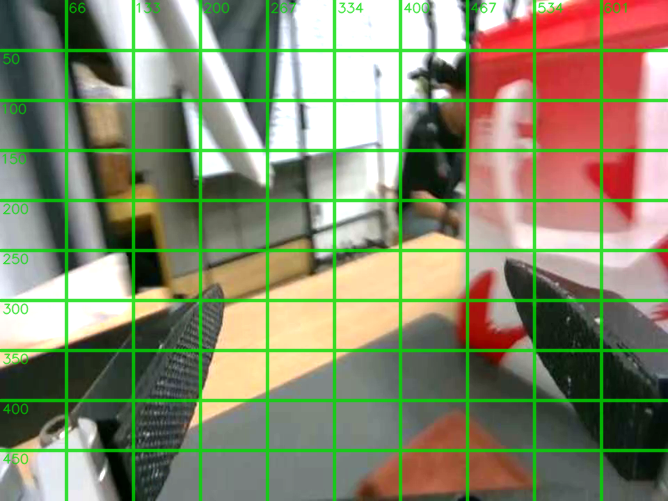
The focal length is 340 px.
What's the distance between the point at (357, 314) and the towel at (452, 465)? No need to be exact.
Around 26 centimeters
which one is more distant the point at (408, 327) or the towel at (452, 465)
The point at (408, 327)
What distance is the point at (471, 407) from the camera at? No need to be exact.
Around 35 centimeters
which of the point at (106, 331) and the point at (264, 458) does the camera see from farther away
The point at (106, 331)
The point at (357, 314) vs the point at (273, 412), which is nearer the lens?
The point at (273, 412)
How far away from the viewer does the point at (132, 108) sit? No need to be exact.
Around 199 centimeters
